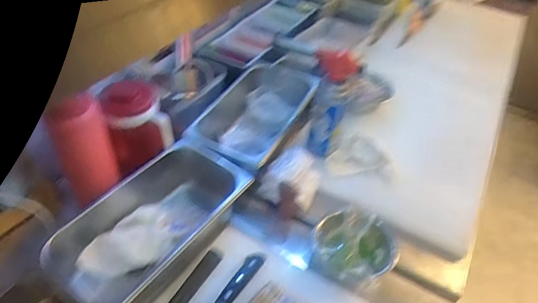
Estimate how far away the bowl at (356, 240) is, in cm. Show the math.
Edges: (312, 247), (398, 247)
Physical size ≈ 15.0 cm
Apparent size = 398 - 312 = 86 px
Focal length ≈ 390 px
Distance from the camera = focal length · physical size / apparent size = 390 · 15.0 / 86 = 68.0 cm
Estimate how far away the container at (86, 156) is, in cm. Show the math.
Edges: (65, 98), (99, 197)
Physical size ≈ 18.9 cm
Apparent size = √((99 - 65)² + (197 - 98)²) = 105 px
Distance from the camera = focal length · physical size / apparent size = 390 · 18.9 / 105 = 70.2 cm
